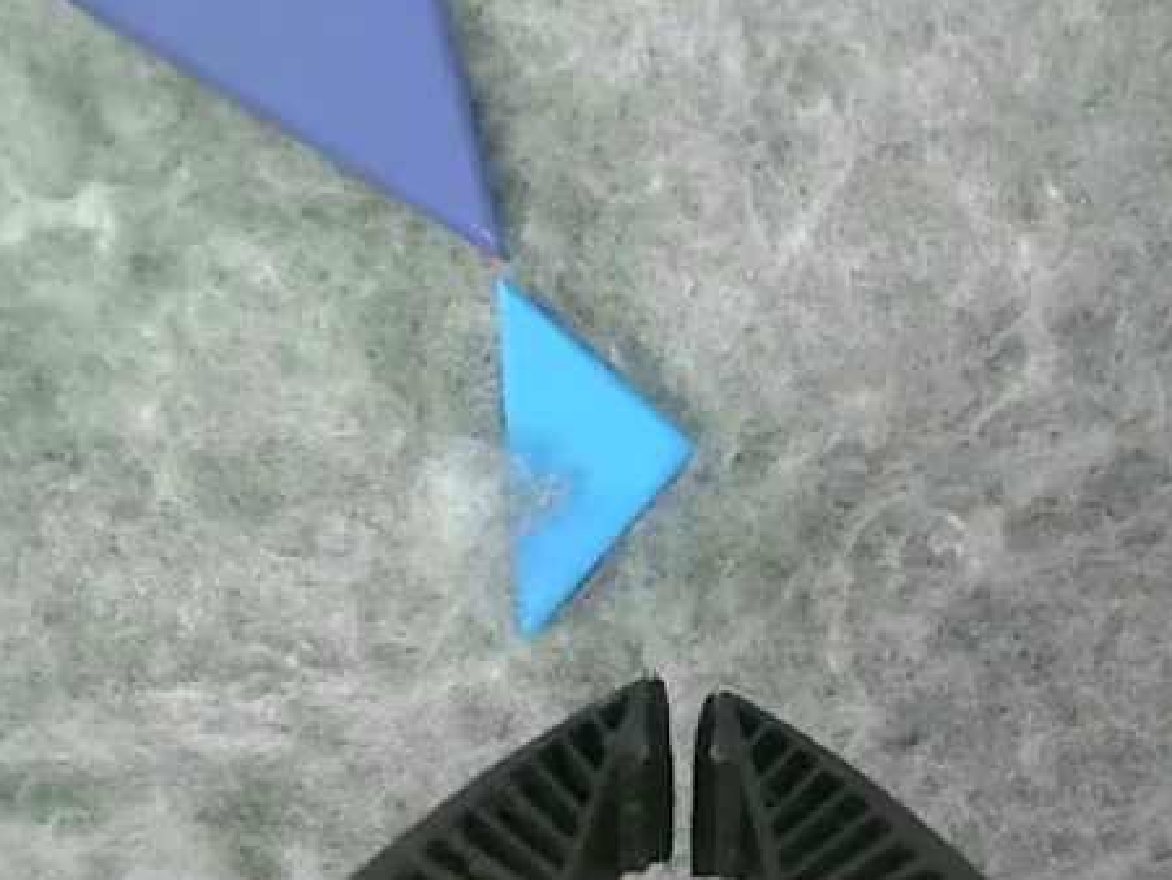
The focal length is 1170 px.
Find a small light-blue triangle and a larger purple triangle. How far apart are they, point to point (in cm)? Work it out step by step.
Small light-blue triangle: pixel (579, 456), depth ≈ 15.7 cm
Larger purple triangle: pixel (326, 45), depth ≈ 15.4 cm
Gap in the image plane ≈ 6.3 cm
Depth gap = 15.7 - 15.4 = 0.3 cm
Straight-line distance = √(gap in the image plane² + depth gap²) = √(6.3² + 0.3²) = 6.3 cm
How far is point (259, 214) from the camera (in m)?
0.161
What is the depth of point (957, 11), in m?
0.163
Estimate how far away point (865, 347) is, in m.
0.163
